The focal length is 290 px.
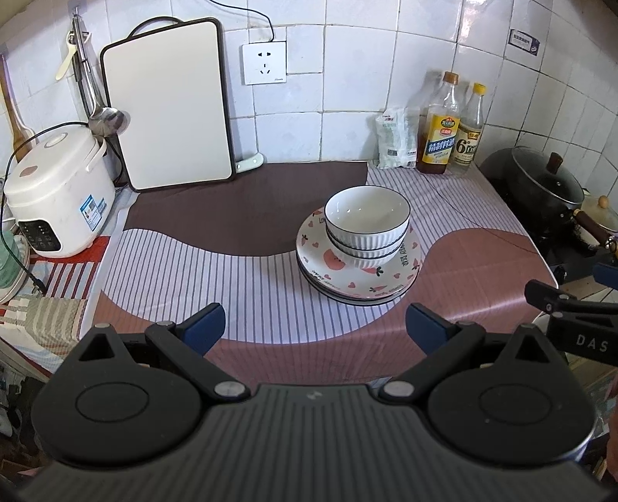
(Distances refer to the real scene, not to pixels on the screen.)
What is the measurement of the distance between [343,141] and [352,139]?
22 millimetres

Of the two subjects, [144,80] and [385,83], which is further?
[385,83]

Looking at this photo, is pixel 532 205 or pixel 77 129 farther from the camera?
pixel 532 205

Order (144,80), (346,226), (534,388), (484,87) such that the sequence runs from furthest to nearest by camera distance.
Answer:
1. (484,87)
2. (144,80)
3. (346,226)
4. (534,388)

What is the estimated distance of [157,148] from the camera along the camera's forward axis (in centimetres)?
53.9

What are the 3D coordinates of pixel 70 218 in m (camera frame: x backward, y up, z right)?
(-0.401, 0.043, -0.463)

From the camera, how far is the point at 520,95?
0.56 metres

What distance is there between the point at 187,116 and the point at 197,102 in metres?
0.04

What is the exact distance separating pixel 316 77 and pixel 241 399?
603 mm

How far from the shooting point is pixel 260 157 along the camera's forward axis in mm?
626

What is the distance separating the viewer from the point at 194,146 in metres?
0.55

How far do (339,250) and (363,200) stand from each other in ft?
0.28

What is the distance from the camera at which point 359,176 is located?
640 mm

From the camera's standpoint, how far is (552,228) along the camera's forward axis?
544mm

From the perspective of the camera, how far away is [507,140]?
0.67 m

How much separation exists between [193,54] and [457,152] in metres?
0.63

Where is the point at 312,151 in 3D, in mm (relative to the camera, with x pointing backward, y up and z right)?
(-666, 213, -4)

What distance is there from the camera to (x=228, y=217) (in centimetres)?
53.9

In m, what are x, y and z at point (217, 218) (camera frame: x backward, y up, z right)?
(-0.536, 0.044, -0.186)

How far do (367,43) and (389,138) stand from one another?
0.23 metres

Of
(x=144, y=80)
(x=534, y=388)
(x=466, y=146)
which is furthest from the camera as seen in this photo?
(x=466, y=146)

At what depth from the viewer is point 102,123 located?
0.44 m

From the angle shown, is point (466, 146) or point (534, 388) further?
point (466, 146)
